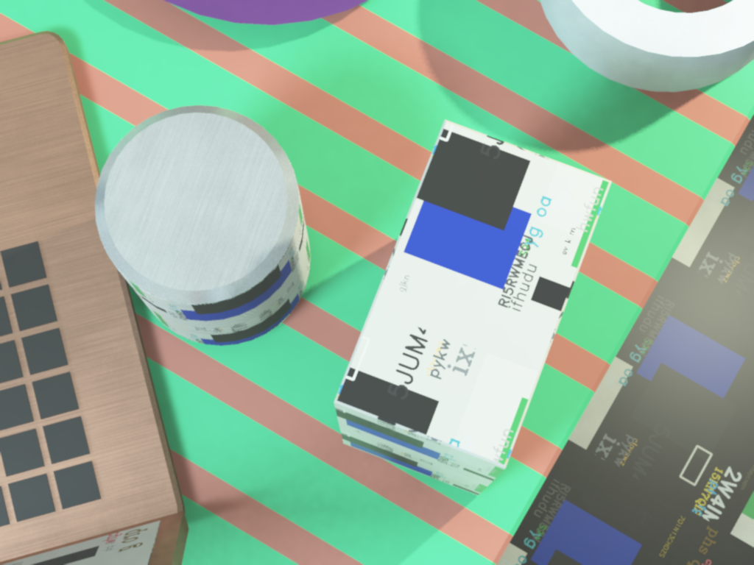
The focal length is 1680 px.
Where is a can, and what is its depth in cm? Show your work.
Position in the image: (205, 224)
Edge pixels: (128, 281), (291, 165)
Apparent span = √((291 − 128)² + (281 − 165)²) = 200 px
Real span ≈ 7.2 cm
Depth = focal length × real span / apparent span = 1680 × 7.2 / 200 = 60.5 cm
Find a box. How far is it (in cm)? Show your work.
Position in the image: (467, 308)
Edge pixels: (382, 278), (552, 341)
Apparent span = √((552 − 382)² + (341 − 278)²) = 181 px
Real span ≈ 6.0 cm
Depth = focal length × real span / apparent span = 1680 × 6.0 / 181 = 55.7 cm
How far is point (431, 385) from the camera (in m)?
0.548
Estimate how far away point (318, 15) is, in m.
0.715
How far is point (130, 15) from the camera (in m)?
0.731
